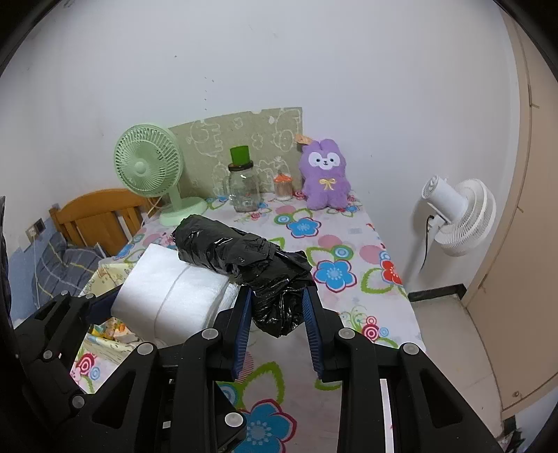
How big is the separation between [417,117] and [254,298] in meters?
0.789

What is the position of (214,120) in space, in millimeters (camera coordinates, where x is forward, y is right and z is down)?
(604, -204, -385)

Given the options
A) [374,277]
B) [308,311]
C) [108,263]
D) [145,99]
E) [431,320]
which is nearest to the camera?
[308,311]

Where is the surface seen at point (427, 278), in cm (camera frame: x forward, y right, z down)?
(95.8, 82.5, 21.6)

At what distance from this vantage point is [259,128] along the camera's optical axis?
618 millimetres

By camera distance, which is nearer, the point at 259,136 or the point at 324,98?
the point at 324,98

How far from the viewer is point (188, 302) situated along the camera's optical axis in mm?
114

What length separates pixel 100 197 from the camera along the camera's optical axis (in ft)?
2.380

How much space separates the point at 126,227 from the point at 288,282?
1045mm

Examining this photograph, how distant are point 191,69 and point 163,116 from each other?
7.55 inches

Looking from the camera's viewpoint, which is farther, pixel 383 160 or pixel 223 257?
pixel 383 160

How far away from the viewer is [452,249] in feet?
1.743

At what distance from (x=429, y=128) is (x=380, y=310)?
676 millimetres

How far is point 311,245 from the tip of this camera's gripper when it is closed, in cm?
34.6

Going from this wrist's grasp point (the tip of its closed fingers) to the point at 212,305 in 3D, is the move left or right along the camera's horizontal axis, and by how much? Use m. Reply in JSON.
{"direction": "left", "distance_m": 0.038}

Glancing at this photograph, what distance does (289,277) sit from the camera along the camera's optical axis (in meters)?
0.120

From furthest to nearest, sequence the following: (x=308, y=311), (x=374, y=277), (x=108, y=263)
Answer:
(x=108, y=263)
(x=374, y=277)
(x=308, y=311)

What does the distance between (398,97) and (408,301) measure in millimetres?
629

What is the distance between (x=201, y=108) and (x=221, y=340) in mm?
720

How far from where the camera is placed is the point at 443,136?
54.8cm

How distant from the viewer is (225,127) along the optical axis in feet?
2.027

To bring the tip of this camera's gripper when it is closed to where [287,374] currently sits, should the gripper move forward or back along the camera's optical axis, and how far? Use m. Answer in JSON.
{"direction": "forward", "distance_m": 0.115}

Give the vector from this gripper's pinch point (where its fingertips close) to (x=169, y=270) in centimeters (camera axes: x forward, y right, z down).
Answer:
(0.2, -7.4, -1.5)

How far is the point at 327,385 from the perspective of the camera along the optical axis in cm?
22.3

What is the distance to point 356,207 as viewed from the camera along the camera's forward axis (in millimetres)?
590

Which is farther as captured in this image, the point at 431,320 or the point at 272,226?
the point at 431,320

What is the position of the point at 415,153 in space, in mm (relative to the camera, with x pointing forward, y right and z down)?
(608, 496, -306)
